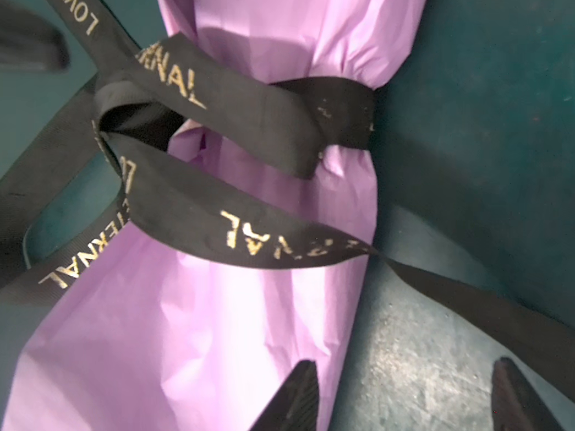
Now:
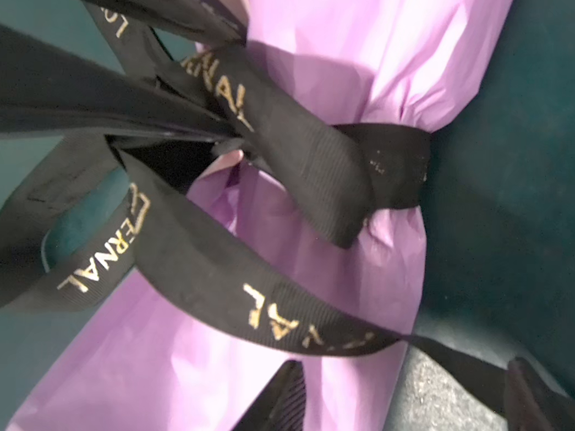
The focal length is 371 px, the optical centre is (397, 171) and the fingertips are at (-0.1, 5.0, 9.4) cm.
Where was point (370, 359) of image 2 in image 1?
[333, 269]
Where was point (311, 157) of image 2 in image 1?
[263, 114]
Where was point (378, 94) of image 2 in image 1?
[320, 54]
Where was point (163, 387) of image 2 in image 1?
[155, 330]
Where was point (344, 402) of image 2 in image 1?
[313, 309]
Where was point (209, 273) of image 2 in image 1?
[190, 207]
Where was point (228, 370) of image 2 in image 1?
[211, 309]
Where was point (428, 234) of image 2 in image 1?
[378, 176]
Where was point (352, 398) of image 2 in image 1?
[320, 304]
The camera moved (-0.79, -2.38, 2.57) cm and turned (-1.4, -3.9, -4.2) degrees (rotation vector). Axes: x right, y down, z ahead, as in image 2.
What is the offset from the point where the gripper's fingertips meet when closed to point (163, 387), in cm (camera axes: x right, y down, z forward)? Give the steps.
Same point in image 1: (155, 330)
Lens distortion: small
With the camera's turn undone = (155, 330) rotated by (1.4, 3.9, 4.2) degrees = (182, 297)
Disparity in y = 297 - 387 = -90 px
Pixels from centre = 297 - 171 = 126 px
Depth = (focal length * move down - pixels from centre * move ahead) / disparity = (371 * (-2.38) - 126 * 2.57) / (-90) = (-882.98 - 323.82) / (-90) = -1206.8 / (-90) = 13.4 cm
Right of the camera: about -8.5 cm
Down from the camera: about 7.3 cm
From the fingertips = (right, down, depth) - fingertips = (-8.5, 7.3, 13.4) - (-0.1, 5.0, 9.4) = (-8.4, 2.3, 4.0) cm
Is that point where the fingertips would close? no
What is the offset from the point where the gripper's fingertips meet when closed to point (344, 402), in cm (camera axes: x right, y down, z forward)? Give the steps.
Same point in image 1: (313, 309)
Lens distortion: small
With the camera's turn undone = (313, 309) rotated by (1.4, 3.9, 4.2) degrees = (330, 292)
Disparity in y = 292 - 402 = -110 px
Pixels from centre = 292 - 171 = 121 px
Depth = (focal length * move down - pixels from centre * move ahead) / disparity = (371 * (-2.38) - 121 * 2.57) / (-110) = (-882.98 - 310.97) / (-110) = -1193.95 / (-110) = 10.9 cm
Right of the camera: about -1.6 cm
Down from the camera: about 6.4 cm
From the fingertips = (right, down, depth) - fingertips = (-1.6, 6.4, 10.9) - (-0.1, 5.0, 9.4) = (-1.5, 1.4, 1.5) cm
Is that point where the fingertips would close? maybe
